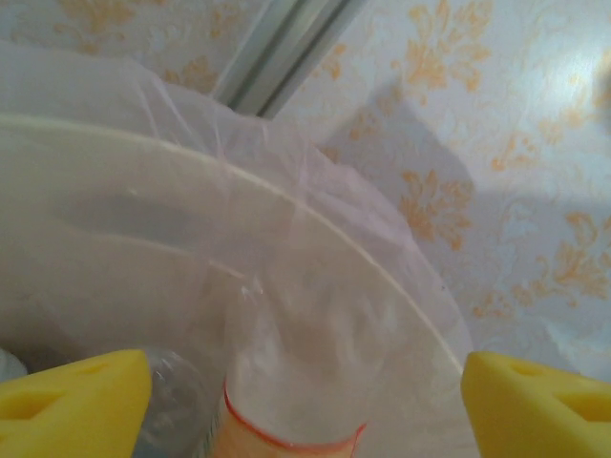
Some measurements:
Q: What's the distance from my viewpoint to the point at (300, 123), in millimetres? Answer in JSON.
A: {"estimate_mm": 285}
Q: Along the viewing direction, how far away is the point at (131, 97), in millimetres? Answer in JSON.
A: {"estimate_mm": 106}
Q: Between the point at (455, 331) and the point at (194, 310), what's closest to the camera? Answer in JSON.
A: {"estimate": "point at (455, 331)"}
